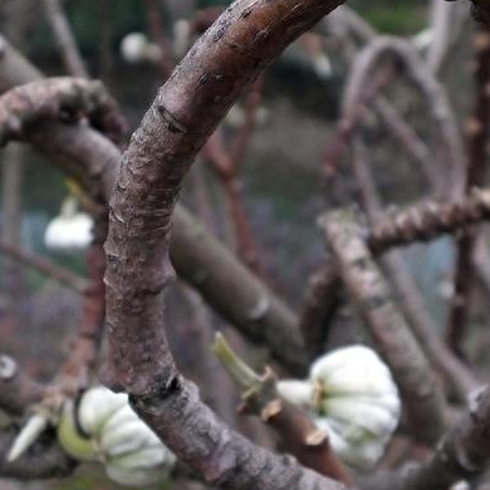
Prompt: How wide is the white flower bud at column 349, row 401, so I know how far to open the claw? Report lengths in centimeters. Digits only.
Response: 2.1

Prompt: Tell me the distance from the viewpoint to the white flower bud at column 349, row 401. Report lengths in centimeters. Digits only.
Response: 27.3

